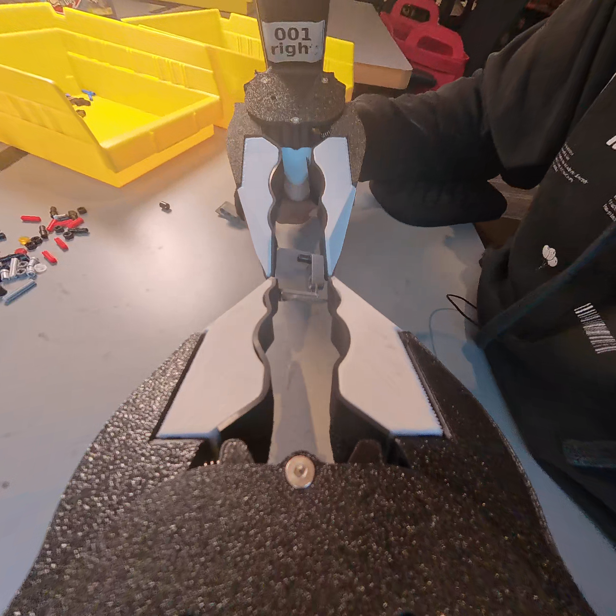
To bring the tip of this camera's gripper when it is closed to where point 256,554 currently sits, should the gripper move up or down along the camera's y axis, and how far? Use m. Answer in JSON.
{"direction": "down", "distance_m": 0.054}

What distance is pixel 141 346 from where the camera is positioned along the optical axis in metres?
0.199

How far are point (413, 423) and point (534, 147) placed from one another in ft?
1.118

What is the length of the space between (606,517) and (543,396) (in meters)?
0.075

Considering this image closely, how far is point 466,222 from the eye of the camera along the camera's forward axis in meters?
0.338

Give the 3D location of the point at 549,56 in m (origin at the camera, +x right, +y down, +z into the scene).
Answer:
(0.218, -0.227, 0.233)

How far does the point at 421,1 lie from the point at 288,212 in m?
1.371

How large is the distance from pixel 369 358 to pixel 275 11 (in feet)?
0.685

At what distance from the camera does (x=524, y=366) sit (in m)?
0.191

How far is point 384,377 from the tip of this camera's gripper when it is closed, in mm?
85

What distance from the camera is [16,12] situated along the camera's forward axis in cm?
35.3

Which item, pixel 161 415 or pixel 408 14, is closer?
pixel 161 415

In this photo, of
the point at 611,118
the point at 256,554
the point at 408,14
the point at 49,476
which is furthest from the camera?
the point at 408,14

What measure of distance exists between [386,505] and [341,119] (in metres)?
0.220

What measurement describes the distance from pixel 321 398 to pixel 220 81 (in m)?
0.442

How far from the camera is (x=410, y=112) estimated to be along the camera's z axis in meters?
0.299

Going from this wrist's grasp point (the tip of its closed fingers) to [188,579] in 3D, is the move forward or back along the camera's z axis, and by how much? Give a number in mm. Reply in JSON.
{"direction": "back", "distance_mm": 113}

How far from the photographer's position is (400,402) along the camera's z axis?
71 millimetres

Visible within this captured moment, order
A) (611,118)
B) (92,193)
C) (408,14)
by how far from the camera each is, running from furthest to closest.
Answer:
(408,14)
(92,193)
(611,118)

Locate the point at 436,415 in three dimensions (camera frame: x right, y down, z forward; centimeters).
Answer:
(3.3, 2.8, 6.7)

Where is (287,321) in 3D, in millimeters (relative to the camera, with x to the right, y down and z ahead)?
(-17, 12, 226)

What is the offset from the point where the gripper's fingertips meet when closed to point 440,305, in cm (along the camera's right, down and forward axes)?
(13.0, 1.2, 10.1)

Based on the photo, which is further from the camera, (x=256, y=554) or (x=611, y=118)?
(x=611, y=118)

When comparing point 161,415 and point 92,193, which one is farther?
point 92,193

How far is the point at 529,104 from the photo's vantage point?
25.5 cm

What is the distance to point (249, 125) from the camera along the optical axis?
0.183 meters

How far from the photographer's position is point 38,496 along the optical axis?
5.61 inches
